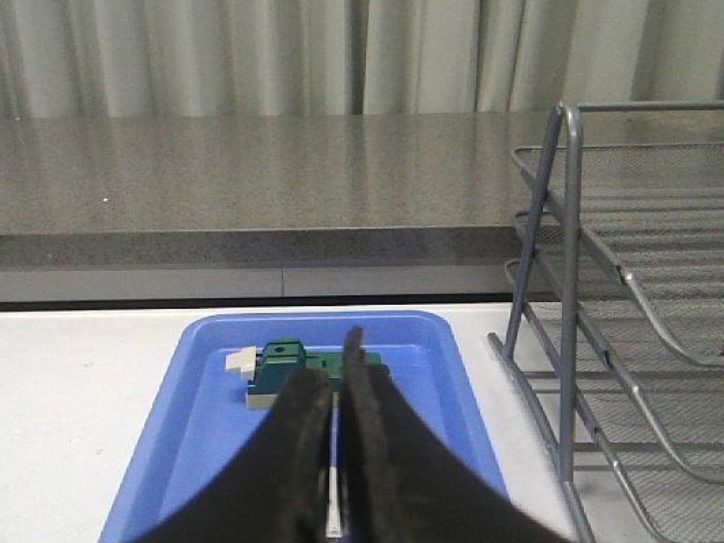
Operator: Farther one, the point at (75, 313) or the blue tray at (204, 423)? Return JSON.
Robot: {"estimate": "point at (75, 313)"}
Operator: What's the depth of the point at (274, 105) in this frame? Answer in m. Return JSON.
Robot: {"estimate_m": 1.235}
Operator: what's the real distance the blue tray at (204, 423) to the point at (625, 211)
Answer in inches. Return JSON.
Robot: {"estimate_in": 15.9}
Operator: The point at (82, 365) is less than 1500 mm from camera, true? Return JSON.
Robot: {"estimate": true}
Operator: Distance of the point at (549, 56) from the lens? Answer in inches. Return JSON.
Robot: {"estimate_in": 49.1}
